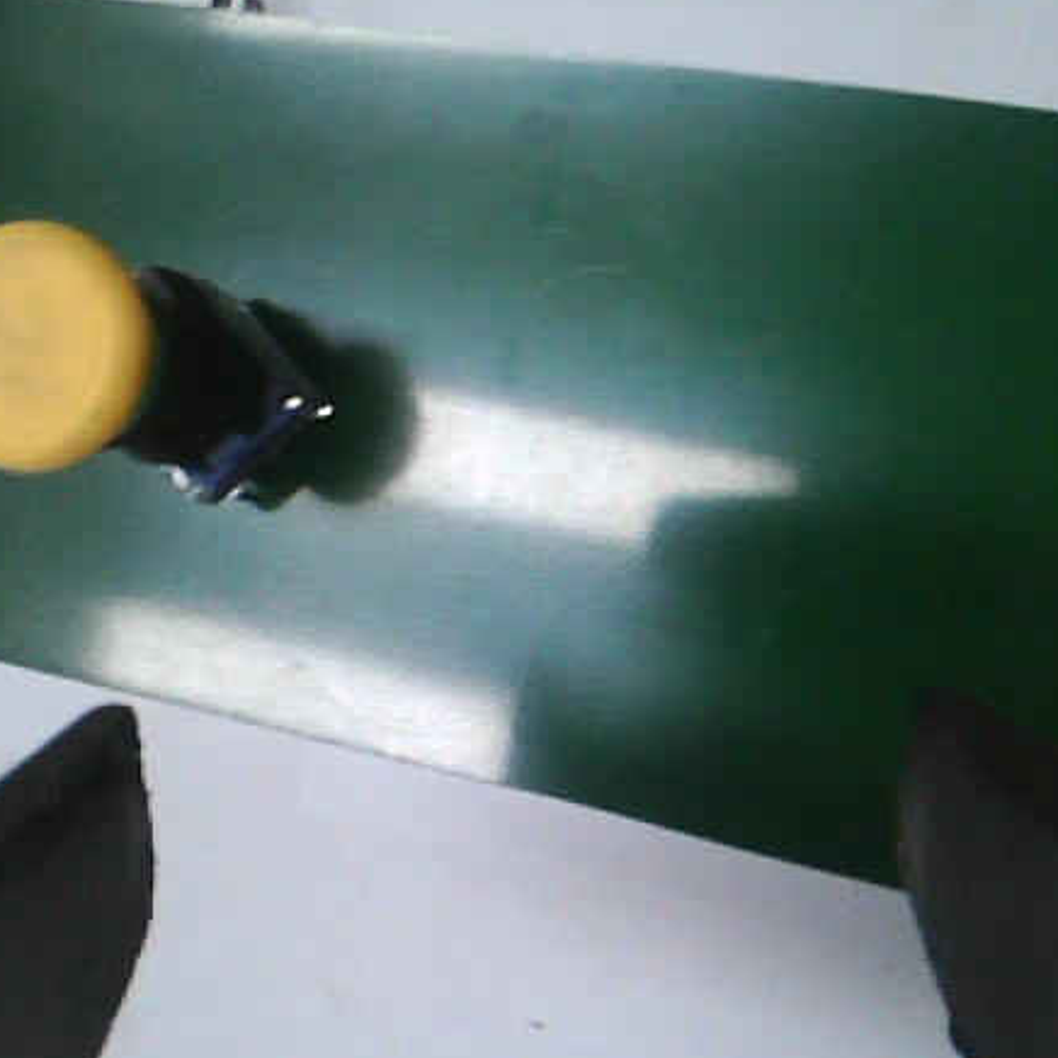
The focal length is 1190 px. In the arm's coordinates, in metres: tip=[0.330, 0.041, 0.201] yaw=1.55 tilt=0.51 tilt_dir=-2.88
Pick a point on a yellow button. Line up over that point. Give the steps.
Yellow button: pixel (30, 336)
Where the gripper would land: (642, 704)
Error right in the picture ~ -0.056 m
Error up in the picture ~ 0.049 m
Picture right, in the arm's axes = (cos(yaw), sin(yaw)) = (cos(1.55), sin(1.55)) = (0.021, 1.000)
Picture up, in the arm's axes = (-sin(yaw), cos(yaw)) = (-1.000, 0.021)
Move = error right * picture right + error up * picture up = -0.056 * (0.021, 1.000) + 0.049 * (-1.000, 0.021) = (-0.050, -0.055) m
Goal = tip + move = (0.330, 0.041) + (-0.050, -0.055) = (0.280, -0.014) m
Length of the move = sqrt((-0.050)**2 + (-0.055)**2) = 0.074 m
Lined up to begin with (within 0.02 m)? 0.074 >= 0.02, so no
